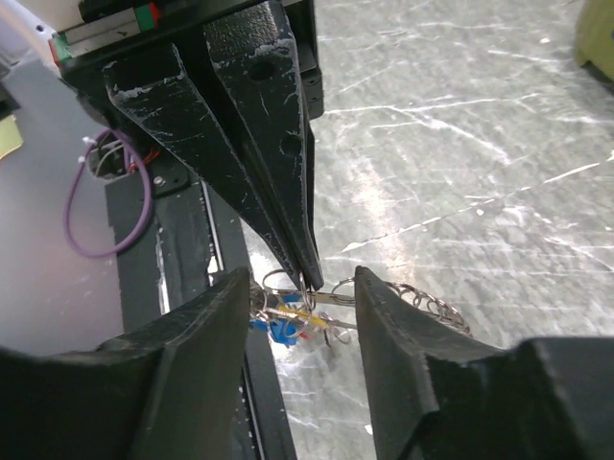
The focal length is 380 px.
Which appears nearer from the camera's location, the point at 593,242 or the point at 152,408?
the point at 152,408

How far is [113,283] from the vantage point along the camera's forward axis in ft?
1.45

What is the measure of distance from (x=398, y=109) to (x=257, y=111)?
1.290 feet

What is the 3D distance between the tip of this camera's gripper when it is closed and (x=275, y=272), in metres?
0.27

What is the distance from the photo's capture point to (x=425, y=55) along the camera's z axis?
1.628ft

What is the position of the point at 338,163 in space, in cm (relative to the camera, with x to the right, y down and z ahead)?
(2.9, -7.8, 45.5)

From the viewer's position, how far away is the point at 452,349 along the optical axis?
0.07 metres

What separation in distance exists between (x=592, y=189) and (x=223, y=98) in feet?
1.38

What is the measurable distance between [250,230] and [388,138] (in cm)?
19.8

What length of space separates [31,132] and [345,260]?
0.52m

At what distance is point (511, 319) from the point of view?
35.6cm

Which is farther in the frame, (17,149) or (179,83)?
(17,149)

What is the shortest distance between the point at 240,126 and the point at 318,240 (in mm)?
303

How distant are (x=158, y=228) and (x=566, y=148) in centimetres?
47.9

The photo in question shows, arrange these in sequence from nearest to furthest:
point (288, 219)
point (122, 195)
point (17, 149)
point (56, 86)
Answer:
point (288, 219), point (122, 195), point (17, 149), point (56, 86)

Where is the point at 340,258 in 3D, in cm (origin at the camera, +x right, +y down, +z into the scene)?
(2.8, 3.3, 40.9)

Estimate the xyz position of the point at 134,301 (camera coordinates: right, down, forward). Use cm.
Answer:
(-20.4, 8.3, 42.7)

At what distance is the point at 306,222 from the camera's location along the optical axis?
0.16 meters

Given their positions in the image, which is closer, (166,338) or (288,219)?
(166,338)

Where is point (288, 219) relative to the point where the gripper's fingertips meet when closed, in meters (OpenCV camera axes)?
(-0.005, -0.022, 0.001)

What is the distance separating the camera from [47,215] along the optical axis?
1.632 feet

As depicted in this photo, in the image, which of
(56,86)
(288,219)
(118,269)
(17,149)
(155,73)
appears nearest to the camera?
(155,73)

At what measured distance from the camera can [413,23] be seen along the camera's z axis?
52.1 centimetres

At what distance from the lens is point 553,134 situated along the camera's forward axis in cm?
42.2

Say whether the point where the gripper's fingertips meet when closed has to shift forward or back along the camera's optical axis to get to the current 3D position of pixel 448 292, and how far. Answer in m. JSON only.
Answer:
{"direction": "forward", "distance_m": 0.227}

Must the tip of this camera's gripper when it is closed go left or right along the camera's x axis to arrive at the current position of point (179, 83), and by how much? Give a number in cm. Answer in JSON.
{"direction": "left", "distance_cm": 2.9}

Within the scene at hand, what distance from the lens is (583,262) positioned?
365 mm
